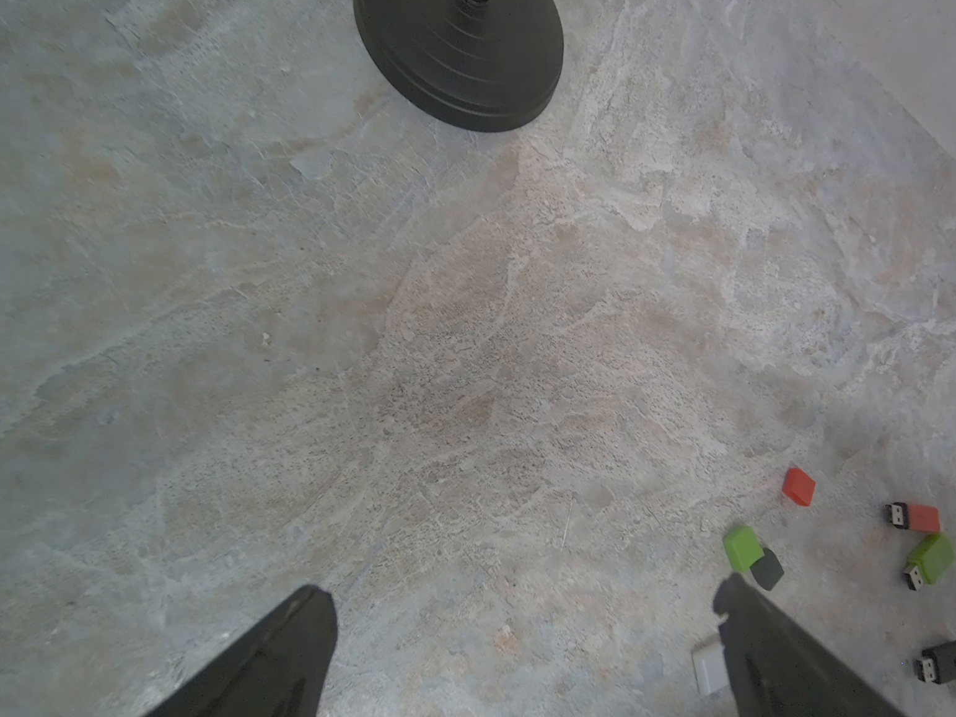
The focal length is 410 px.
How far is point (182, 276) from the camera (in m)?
0.160
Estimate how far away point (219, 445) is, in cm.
15.4
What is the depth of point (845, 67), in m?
0.357
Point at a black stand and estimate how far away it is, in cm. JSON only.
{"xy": [460, 39], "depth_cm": 20.9}
